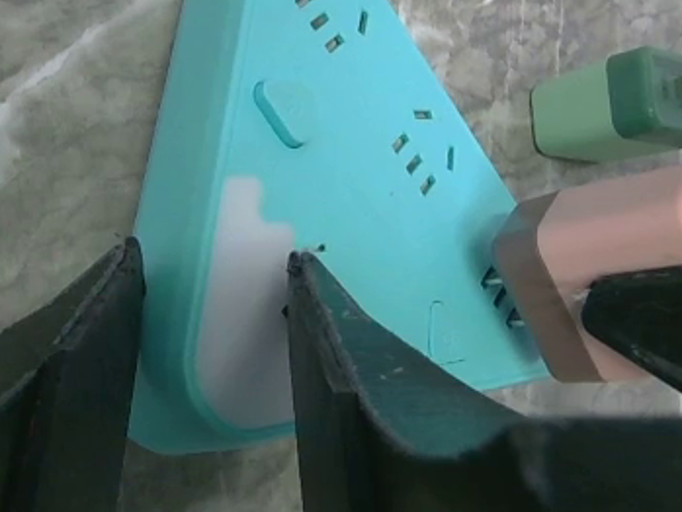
If the photo were cut vertically halfway between the green plug and the power strip, would the green plug be on the left or right piece?
Answer: right
Counting sideways only, which of the power strip or the green plug sits farther from the right side of the frame?
Answer: the power strip
